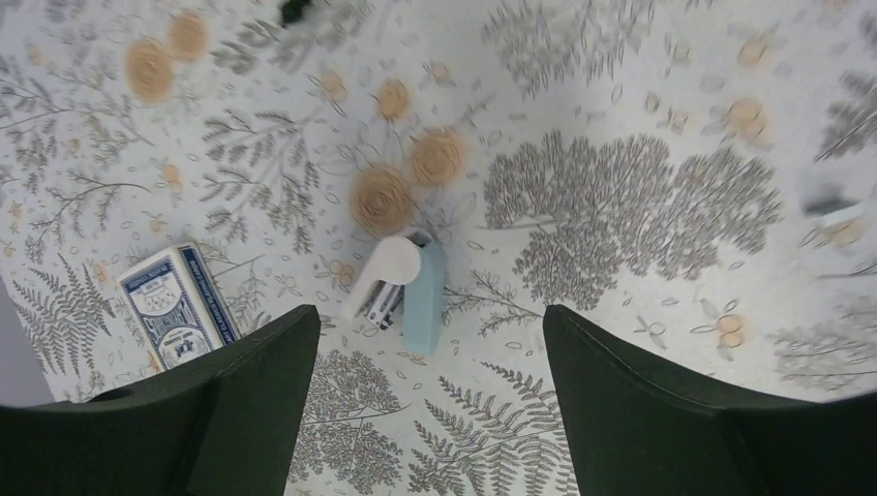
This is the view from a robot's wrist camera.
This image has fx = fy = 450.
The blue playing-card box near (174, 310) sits 23.3 centimeters from the gripper's fingertips.
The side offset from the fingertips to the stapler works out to 0.6 centimeters to the left.
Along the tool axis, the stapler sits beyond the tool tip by 5.0 centimeters.
